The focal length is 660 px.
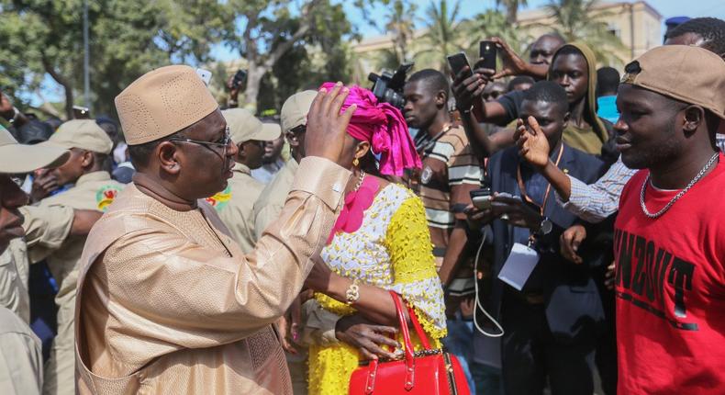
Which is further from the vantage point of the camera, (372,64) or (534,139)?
(372,64)

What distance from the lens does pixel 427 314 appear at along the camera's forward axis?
9.33 feet

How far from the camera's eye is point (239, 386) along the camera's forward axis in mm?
2051

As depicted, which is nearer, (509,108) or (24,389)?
(24,389)

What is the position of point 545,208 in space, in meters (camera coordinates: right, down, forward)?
(1.03, 0.06, 3.74)

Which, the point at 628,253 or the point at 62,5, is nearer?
the point at 628,253

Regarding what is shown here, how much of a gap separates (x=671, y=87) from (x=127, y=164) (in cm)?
552

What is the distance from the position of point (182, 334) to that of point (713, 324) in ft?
5.71

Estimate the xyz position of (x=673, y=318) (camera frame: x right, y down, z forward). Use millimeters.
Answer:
(1075, 418, 2295)

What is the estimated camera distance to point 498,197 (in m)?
3.49

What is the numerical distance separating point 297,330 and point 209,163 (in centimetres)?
124

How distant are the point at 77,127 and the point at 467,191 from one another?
118 inches

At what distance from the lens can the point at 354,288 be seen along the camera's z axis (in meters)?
2.74

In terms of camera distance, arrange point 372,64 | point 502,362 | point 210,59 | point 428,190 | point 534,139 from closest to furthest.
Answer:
point 534,139, point 502,362, point 428,190, point 210,59, point 372,64

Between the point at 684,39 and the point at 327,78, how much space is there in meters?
28.8

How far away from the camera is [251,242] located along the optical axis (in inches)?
193

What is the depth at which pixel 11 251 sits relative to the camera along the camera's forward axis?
3793 millimetres

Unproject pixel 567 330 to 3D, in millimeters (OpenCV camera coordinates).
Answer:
(1108, 717, 3582)

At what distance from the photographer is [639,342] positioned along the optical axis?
2.45 metres

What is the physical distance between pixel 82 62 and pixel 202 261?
2784 cm

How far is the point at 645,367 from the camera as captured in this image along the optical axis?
240cm

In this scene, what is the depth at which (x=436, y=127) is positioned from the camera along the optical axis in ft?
17.1

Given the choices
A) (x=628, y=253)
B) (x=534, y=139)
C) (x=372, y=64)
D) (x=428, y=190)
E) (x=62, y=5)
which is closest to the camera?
(x=628, y=253)
